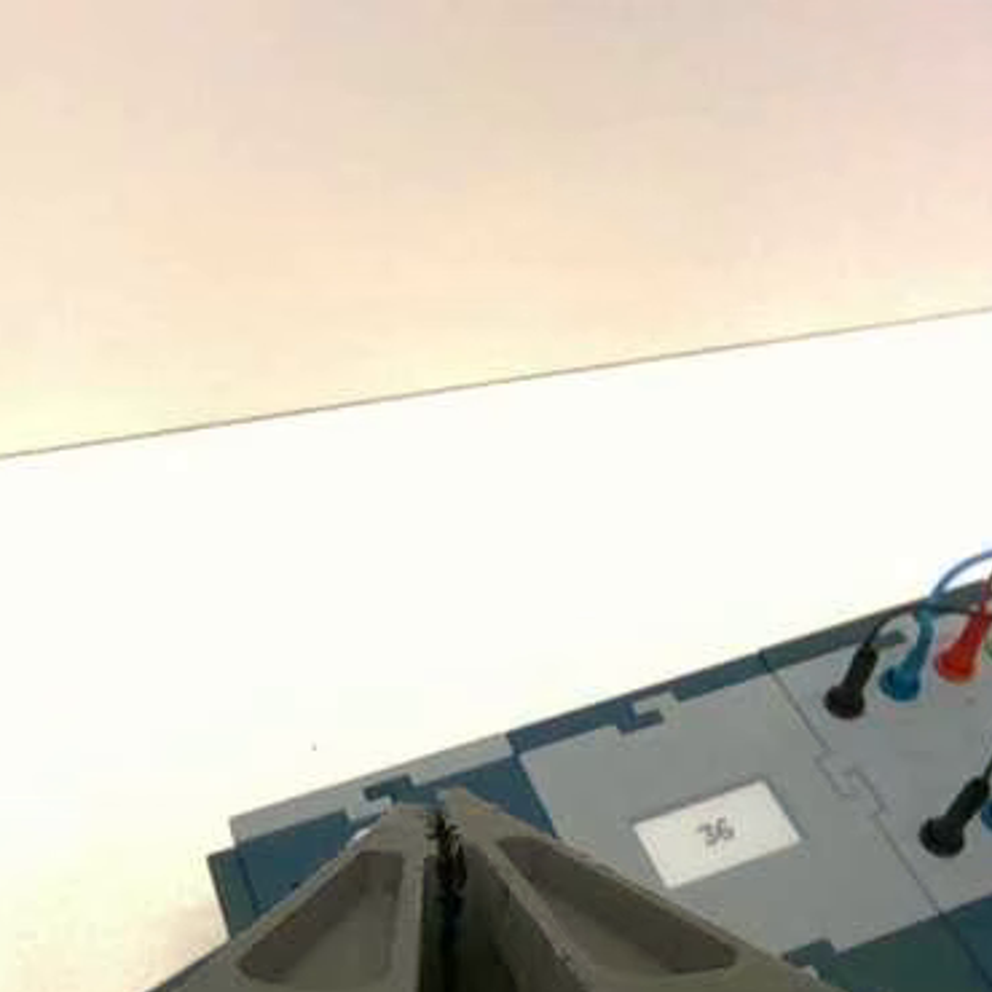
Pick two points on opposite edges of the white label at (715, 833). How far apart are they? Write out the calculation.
Physical size: about 4.8 cm
Endpoints: (650, 857), (784, 810)
Size in pixels = sqrt((784 - 650)^2 + (857 - 810)^2) = 142 px
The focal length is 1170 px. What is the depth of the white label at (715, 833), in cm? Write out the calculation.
Depth = focal length * physical size / size in pixels = 1170 * 4.8 / 142 = 39.5 cm
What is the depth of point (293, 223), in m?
0.556
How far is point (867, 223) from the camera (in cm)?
61.5
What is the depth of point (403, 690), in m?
0.523
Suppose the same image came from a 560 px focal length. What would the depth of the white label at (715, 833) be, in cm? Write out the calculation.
Depth = focal length * physical size / size in pixels = 560 * 4.8 / 142 = 18.9 cm
